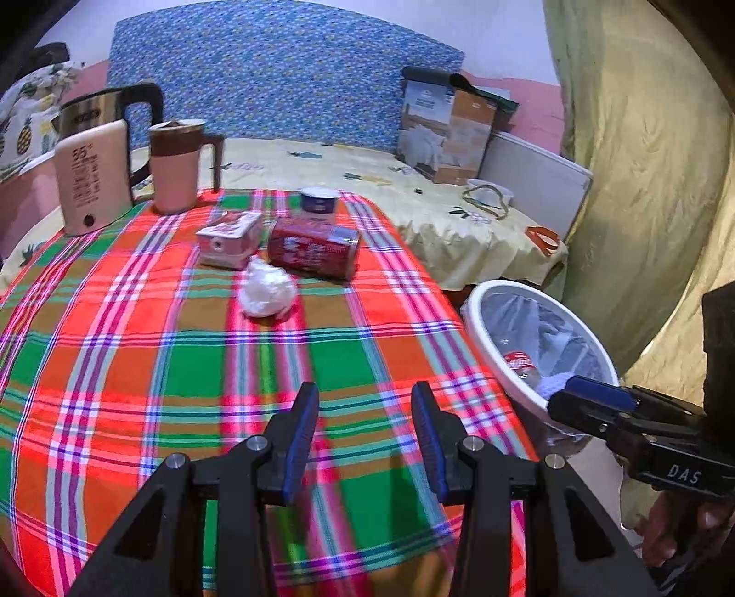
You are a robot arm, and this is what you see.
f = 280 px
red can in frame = YES
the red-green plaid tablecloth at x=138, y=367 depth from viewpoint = 15 centimetres
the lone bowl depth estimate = not in view
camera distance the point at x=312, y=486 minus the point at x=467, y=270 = -65 centimetres
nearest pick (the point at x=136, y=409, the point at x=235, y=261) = the point at x=136, y=409
